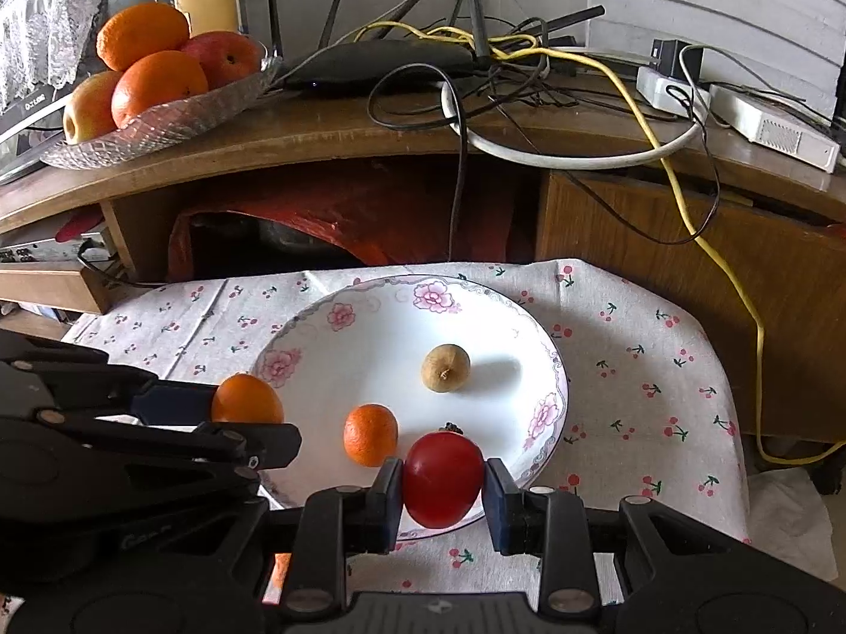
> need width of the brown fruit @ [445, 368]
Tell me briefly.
Around 2.8 cm across.
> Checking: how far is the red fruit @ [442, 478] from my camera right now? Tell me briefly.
Somewhere near 13.3 cm.
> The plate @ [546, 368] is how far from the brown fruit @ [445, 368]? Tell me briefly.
About 5.6 cm apart.
